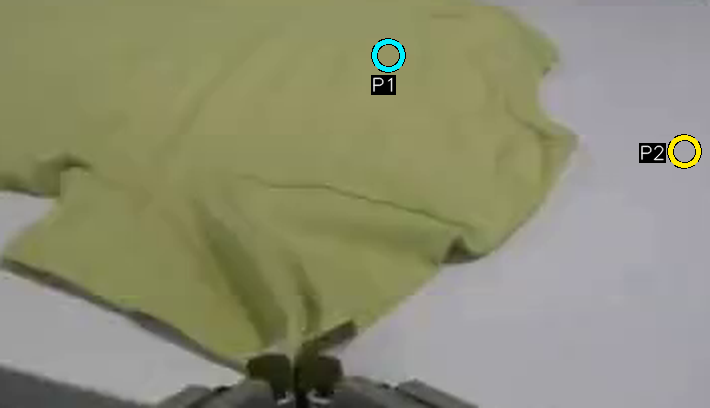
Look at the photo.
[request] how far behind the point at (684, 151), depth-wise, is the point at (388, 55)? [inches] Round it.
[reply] 3 inches, approximately.
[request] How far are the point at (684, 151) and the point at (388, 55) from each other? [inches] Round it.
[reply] Best guess: 8 inches.
